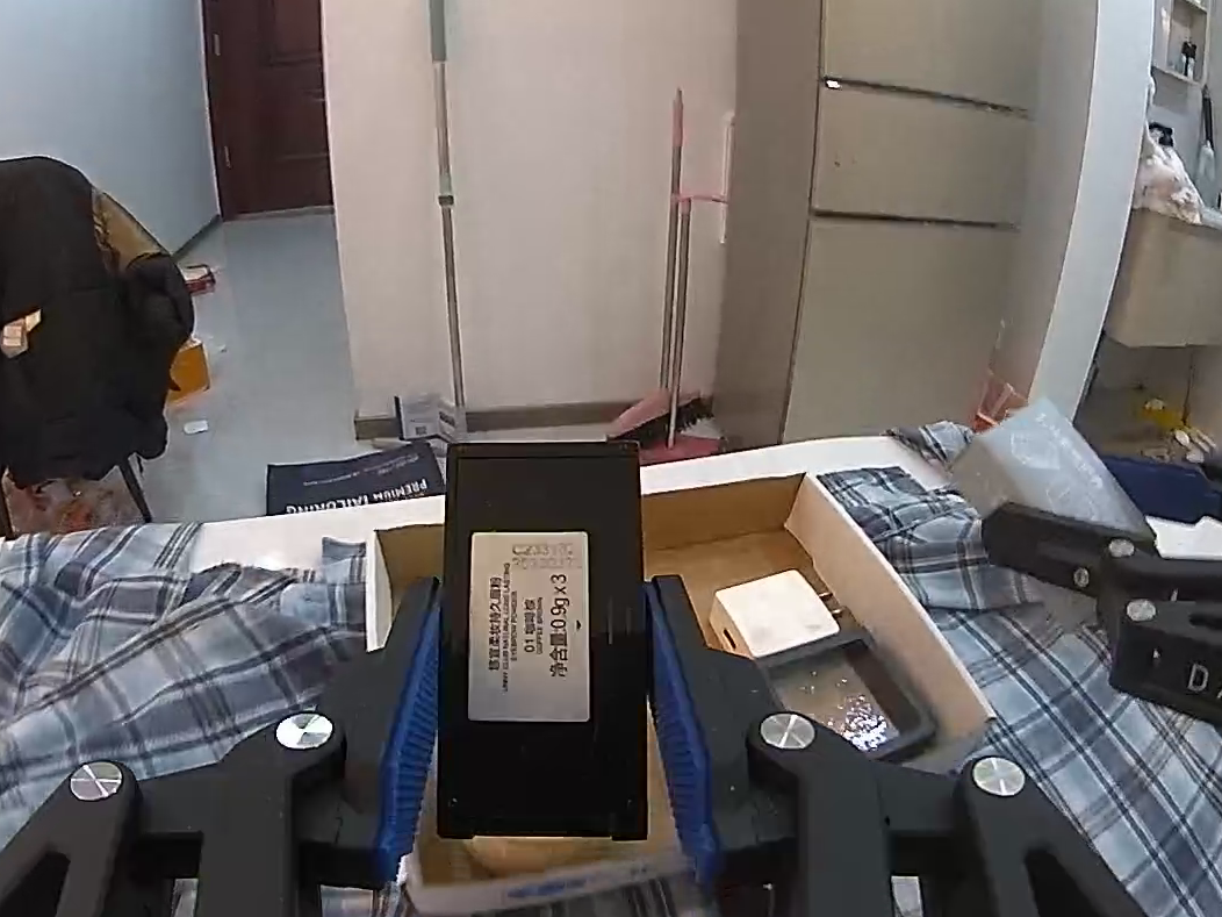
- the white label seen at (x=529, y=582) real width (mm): 18
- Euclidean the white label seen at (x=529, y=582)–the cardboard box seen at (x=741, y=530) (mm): 299
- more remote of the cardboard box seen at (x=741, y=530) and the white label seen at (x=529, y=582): cardboard box
